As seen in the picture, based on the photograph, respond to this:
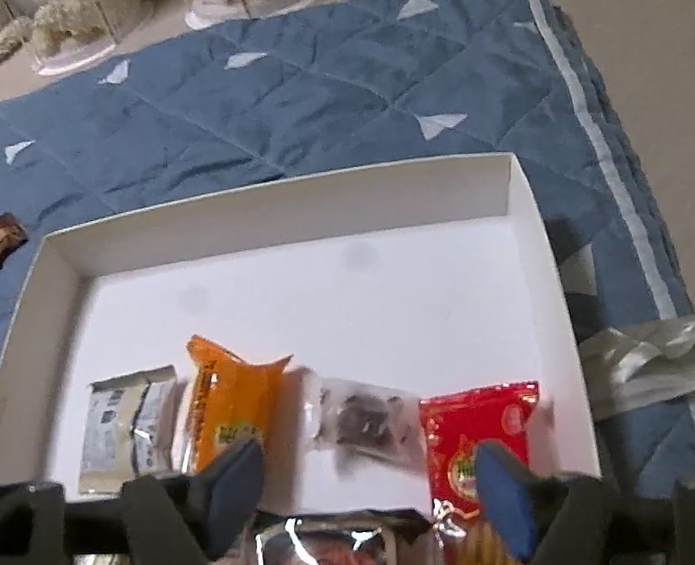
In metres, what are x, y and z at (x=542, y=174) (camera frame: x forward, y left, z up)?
(0.375, -0.134, 0.076)

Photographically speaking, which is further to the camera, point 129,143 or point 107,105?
point 107,105

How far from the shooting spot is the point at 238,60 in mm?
523

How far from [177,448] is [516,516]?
255 mm

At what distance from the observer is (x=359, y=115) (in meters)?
0.448

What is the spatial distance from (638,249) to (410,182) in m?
0.149

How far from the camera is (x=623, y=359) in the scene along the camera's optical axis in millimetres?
267

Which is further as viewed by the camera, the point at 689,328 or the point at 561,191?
the point at 561,191

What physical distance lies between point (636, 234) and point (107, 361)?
0.355 meters

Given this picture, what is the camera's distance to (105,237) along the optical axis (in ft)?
1.226

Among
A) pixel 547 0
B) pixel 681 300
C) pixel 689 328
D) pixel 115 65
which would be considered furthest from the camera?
pixel 115 65

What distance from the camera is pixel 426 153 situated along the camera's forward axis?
41.1 centimetres

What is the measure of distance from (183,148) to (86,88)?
0.228 metres

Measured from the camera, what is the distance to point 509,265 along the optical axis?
33.3cm

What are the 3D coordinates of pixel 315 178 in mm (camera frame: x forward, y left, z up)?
(341, 19, 63)

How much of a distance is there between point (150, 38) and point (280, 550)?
679 mm

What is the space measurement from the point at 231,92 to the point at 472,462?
1.301 feet

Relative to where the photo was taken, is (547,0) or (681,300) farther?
(547,0)

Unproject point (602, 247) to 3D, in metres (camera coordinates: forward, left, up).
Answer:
(0.329, -0.158, 0.024)

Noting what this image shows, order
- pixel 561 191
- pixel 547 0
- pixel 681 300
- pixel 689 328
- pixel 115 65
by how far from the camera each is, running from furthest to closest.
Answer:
pixel 115 65, pixel 547 0, pixel 561 191, pixel 681 300, pixel 689 328

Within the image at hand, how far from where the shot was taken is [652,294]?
0.996 feet

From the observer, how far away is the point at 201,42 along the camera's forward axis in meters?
0.561

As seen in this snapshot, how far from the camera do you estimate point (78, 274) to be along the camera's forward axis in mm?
399
